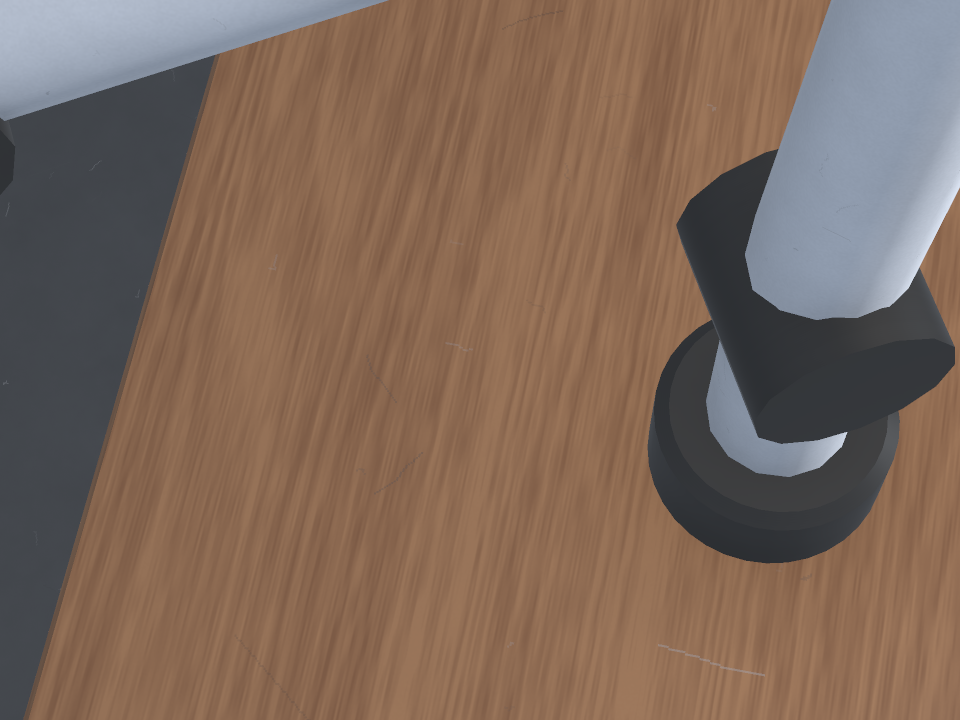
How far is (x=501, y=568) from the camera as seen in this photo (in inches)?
25.24

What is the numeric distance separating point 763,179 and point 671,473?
0.366ft

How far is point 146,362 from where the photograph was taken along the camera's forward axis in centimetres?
66.9

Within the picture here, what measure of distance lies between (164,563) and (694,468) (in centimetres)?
15.7

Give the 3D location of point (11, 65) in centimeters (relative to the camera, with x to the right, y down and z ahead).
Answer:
(-8.6, -5.4, 40.4)

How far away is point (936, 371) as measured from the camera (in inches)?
21.64

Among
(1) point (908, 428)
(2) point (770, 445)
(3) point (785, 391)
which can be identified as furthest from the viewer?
(1) point (908, 428)

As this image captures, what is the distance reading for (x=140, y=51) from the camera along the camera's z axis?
0.401 m

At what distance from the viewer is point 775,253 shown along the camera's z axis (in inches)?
20.37

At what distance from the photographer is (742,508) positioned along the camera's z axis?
0.612 m

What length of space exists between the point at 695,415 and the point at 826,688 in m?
0.086

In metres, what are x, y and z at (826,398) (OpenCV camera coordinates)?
(0.086, 0.010, 0.543)

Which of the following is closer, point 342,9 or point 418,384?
point 342,9

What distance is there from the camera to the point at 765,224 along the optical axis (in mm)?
518

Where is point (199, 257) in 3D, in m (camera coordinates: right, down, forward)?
(-0.087, -0.032, 0.684)

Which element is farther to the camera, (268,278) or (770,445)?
(268,278)

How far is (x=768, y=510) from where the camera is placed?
61.1cm

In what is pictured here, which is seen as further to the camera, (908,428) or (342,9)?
(908,428)

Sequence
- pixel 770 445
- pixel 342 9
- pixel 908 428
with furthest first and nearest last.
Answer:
pixel 908 428
pixel 770 445
pixel 342 9

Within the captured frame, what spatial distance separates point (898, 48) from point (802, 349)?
0.372ft

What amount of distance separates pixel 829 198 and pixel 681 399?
15.1 centimetres

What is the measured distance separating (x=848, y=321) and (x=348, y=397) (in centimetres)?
19.0

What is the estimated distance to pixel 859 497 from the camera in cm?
61.5
